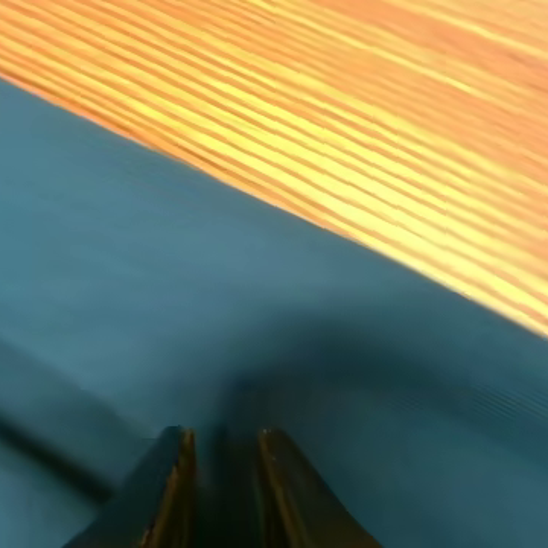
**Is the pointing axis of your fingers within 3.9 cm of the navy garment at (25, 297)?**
No.

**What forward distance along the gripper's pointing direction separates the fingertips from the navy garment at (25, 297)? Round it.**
4 cm.

